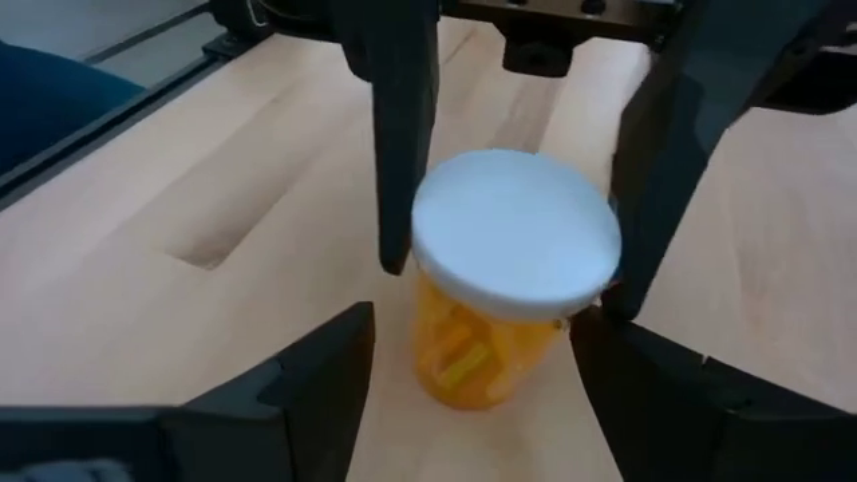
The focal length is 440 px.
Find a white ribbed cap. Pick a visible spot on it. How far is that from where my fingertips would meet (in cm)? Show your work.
Where the fingertips would meet: at (472, 318), depth ≈ 10.9 cm
White ribbed cap: at (518, 243), depth ≈ 9.4 cm
Ahead = object depth − fingertip depth = 9.4 − 10.9 = -1.5 cm
Right of the fingertips ≈ 0.9 cm
Down from the fingertips ≈ -1.9 cm
Total distance = √(ahead² + right² + down²) = √((-1.5)² + 0.9² + (-1.9)²) = 2.6 cm
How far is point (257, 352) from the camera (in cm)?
13.9
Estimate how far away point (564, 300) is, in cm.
8.7
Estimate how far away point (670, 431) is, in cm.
6.9
